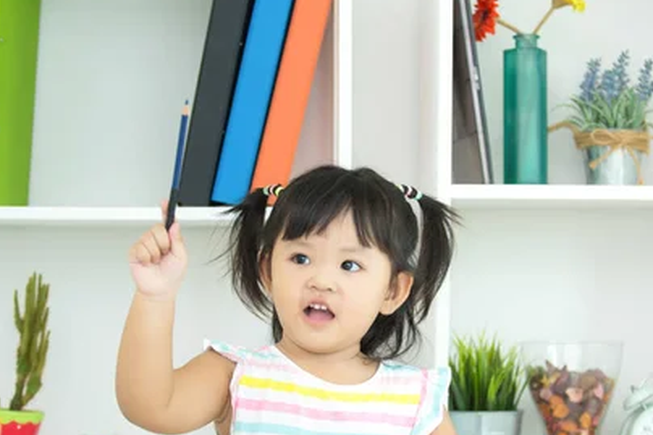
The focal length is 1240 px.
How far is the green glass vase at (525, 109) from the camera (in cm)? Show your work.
Edge pixels: (525, 33), (524, 184)
Real span ≈ 23.8 cm
Apparent span = √((525 - 524)² + (184 - 33)²) = 151 px
Distance = focal length · real span / apparent span = 1240 · 23.8 / 151 = 195.4 cm
